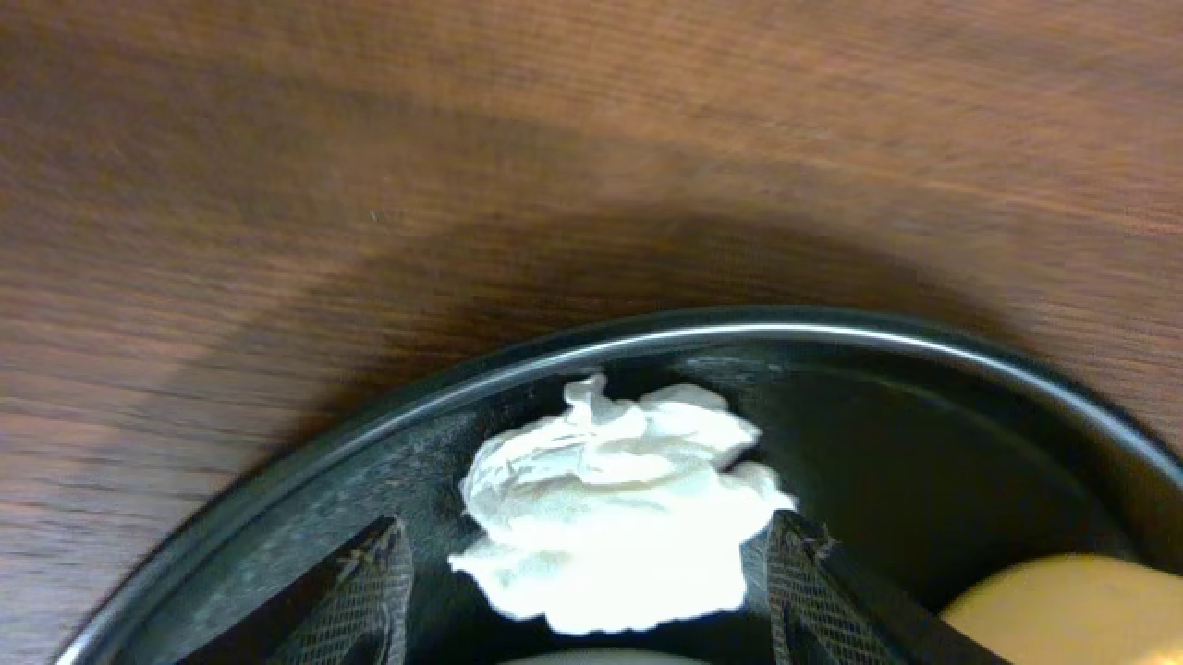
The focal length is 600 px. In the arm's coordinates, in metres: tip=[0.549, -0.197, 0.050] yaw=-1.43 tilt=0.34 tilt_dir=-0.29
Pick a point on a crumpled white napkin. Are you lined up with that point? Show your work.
Crumpled white napkin: pixel (620, 508)
Going straight down, the gripper lands at: (567, 475)
Offset right in the image ≈ 0.011 m
Offset up in the image ≈ -0.007 m
Image right, in the arm's axes = (cos(yaw), sin(yaw)) = (cos(-1.43), sin(-1.43)) = (0.140, -0.990)
Image up, in the arm's axes = (-sin(yaw), cos(yaw)) = (0.990, 0.140)
Move = offset right × image right + offset up × image up = 0.011 × (0.140, -0.990) + (-0.007) × (0.990, 0.140) = (-0.005, -0.012) m
New position = tip + move = (0.549, -0.197) + (-0.005, -0.012) = (0.544, -0.209) m
Length of the move = √((-0.005)² + (-0.012)²) = 0.013 m
Lined up (within 0.02 m)? 0.013 < 0.02, so yes
